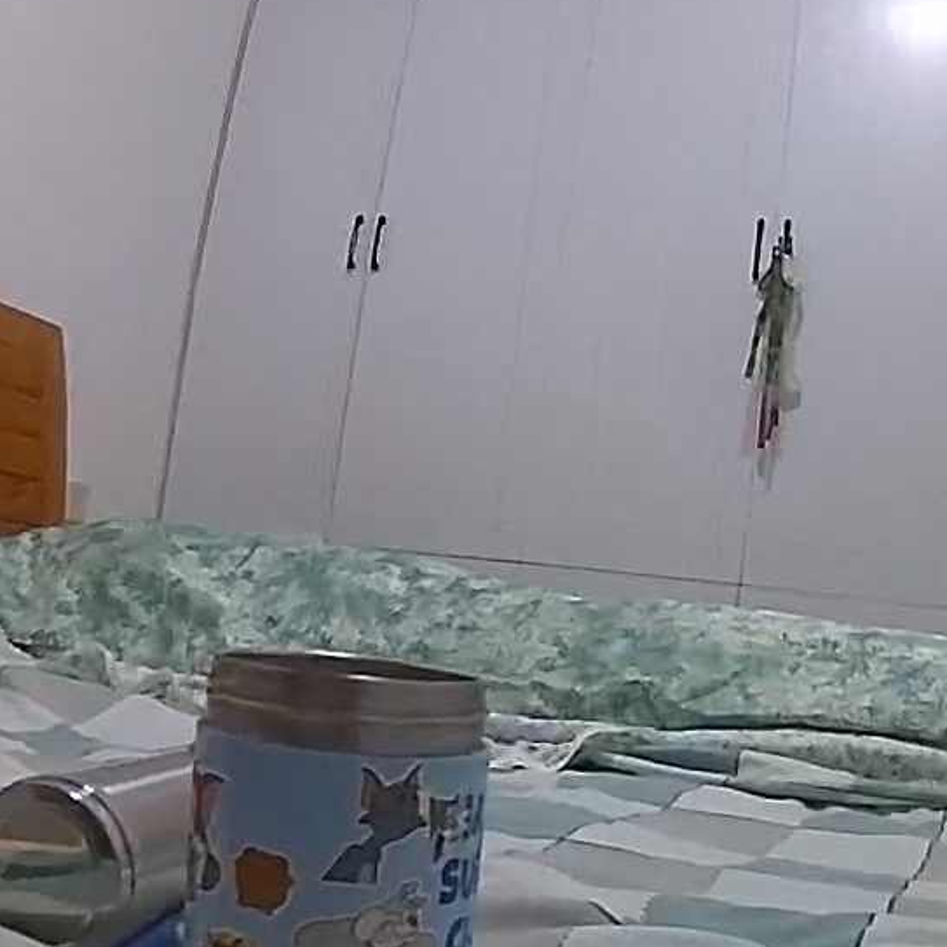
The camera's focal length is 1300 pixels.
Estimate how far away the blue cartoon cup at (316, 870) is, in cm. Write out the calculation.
True size ≈ 7.6 cm
Opposite edges: (190, 862), (479, 881)
Size in the image = √((479 − 190)² + (881 − 862)²) = 290 px
Depth = focal length × true size / size in the image = 1300 × 7.6 / 290 = 34.1 cm
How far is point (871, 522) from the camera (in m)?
2.29
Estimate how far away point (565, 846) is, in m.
0.74
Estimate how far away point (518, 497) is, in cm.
247.0
